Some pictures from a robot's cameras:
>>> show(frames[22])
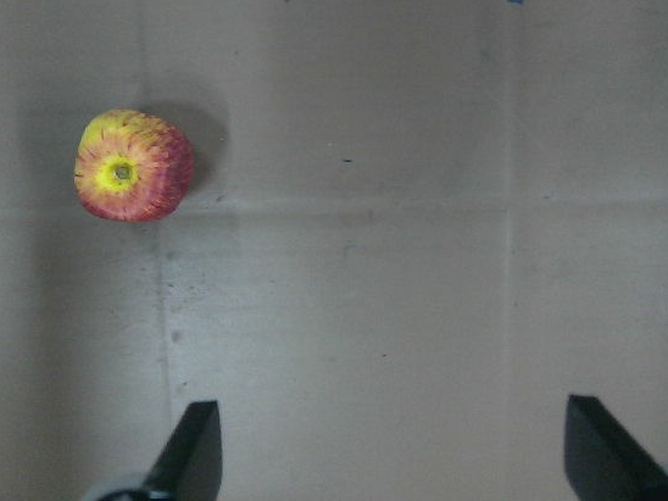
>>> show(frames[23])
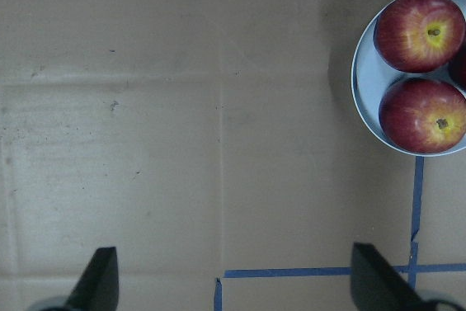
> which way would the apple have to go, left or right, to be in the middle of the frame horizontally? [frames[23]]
left
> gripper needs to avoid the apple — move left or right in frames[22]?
right
